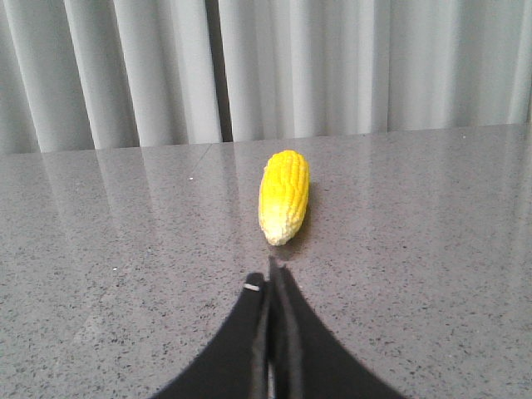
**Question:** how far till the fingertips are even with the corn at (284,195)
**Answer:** About 24.4 centimeters

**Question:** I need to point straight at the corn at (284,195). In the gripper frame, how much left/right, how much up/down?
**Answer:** 1.4 centimeters to the right / 6.3 centimeters down

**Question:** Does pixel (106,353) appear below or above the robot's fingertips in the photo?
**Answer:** Below

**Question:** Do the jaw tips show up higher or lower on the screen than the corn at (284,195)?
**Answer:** Lower

